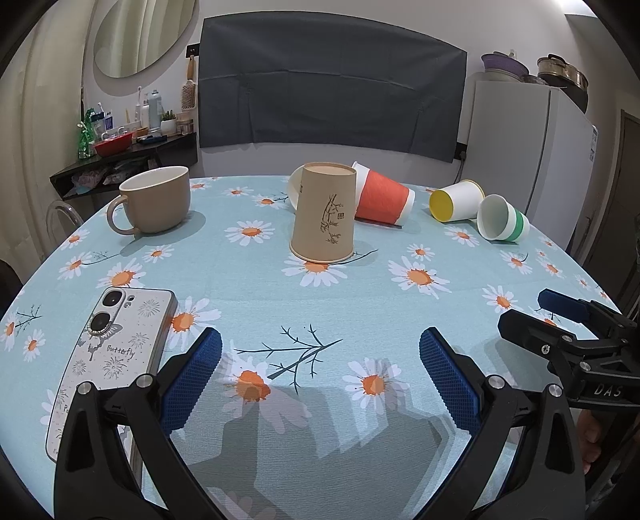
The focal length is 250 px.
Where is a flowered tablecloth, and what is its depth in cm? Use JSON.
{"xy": [400, 320], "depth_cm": 18.4}
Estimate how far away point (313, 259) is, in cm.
24.0
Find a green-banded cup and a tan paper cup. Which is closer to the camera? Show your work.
Green-banded cup: pixel (501, 219), depth ≈ 30.4 cm
Tan paper cup: pixel (324, 213), depth ≈ 21.7 cm
Comparison: 21.7 < 30.4
Answer: tan paper cup
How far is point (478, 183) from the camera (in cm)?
92.0
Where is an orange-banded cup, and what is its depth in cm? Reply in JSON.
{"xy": [382, 197], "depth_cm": 29.7}
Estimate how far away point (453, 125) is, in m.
0.901
